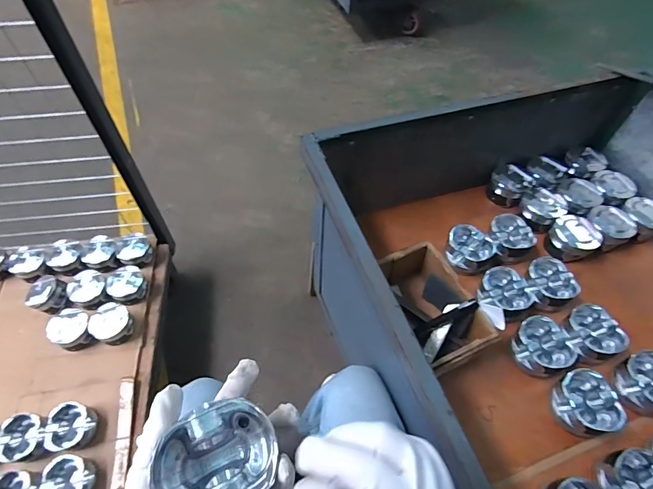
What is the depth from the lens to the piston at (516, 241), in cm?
75.0
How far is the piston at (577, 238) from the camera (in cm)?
74.9
